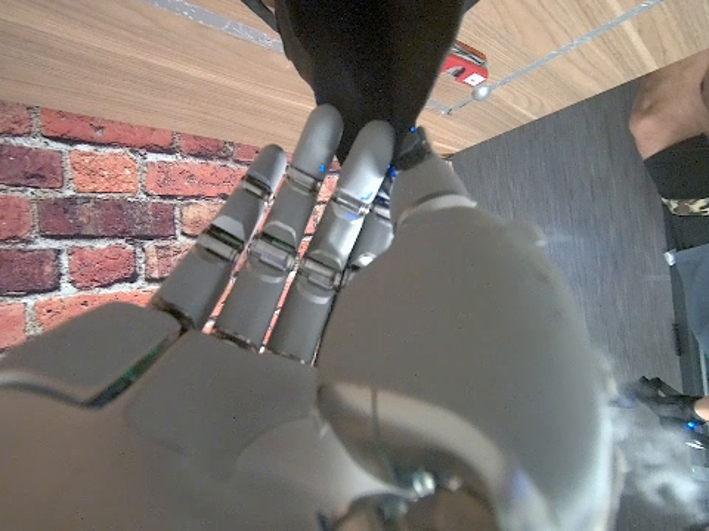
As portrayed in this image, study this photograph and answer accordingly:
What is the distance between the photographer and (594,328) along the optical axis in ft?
5.52

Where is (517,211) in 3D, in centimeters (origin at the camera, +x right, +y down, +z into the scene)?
(85.4, -26.2, 189.4)

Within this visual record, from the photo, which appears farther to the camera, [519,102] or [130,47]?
[519,102]

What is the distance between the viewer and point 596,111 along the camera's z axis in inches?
65.99

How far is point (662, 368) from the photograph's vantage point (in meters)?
1.53

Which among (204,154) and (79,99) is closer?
(79,99)

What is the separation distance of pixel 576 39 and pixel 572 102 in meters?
0.22

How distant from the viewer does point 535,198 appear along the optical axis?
1835mm

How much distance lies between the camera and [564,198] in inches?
68.95

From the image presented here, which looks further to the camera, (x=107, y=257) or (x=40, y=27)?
(x=107, y=257)

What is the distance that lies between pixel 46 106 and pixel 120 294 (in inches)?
10.51

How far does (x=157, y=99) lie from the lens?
17.84 inches

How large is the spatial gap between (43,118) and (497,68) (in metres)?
0.67

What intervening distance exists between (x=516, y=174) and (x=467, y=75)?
5.197 feet

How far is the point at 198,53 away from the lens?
0.39m

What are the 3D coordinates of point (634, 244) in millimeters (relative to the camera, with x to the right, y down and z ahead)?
(1188, -81, 1589)

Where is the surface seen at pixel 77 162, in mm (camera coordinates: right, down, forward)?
(-420, -144, 452)

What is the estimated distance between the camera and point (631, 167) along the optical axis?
5.235 feet

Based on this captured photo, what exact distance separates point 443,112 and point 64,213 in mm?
654

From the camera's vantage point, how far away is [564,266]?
1.75m

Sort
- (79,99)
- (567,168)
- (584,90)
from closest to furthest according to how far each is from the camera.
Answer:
(79,99), (584,90), (567,168)

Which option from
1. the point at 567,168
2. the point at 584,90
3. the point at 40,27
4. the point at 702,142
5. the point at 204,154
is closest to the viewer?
the point at 40,27

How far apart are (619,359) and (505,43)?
5.394 feet
